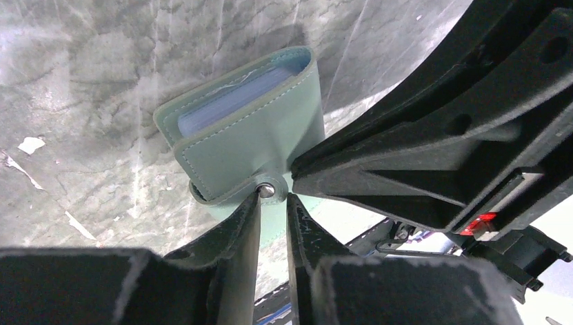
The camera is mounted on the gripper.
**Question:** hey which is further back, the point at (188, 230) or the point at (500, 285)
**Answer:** The point at (188, 230)

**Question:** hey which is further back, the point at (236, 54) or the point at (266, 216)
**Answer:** The point at (266, 216)

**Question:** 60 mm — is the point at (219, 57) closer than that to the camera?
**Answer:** No

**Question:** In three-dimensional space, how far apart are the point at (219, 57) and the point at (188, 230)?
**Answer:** 109 mm

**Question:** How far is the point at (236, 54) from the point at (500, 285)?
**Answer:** 123 mm

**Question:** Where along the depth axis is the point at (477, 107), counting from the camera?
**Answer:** 101 mm

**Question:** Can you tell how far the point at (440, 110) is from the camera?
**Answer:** 113 mm

